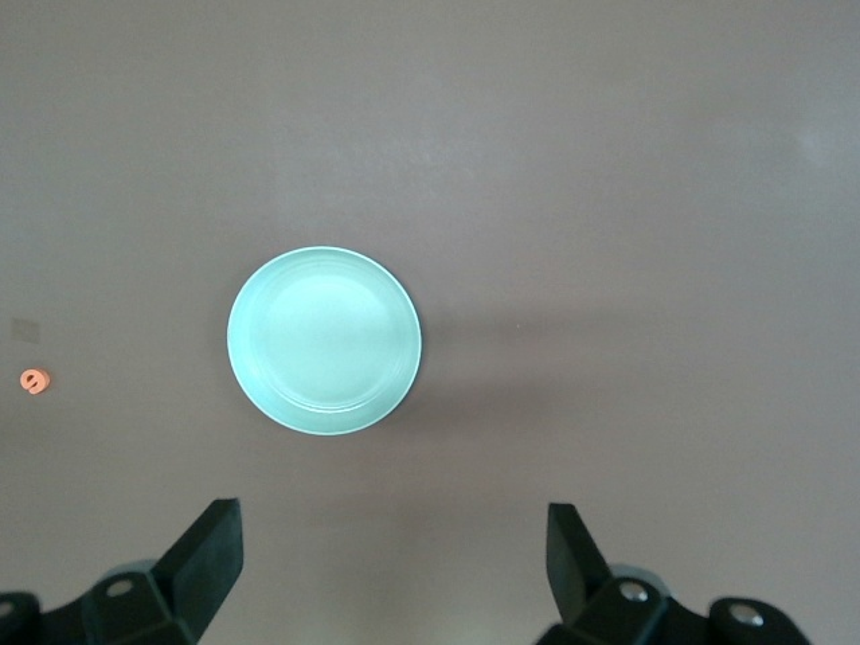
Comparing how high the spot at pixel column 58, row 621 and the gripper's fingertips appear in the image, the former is lower.
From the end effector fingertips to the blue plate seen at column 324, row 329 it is 40 centimetres.
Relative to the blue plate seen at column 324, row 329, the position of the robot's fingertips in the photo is lower.
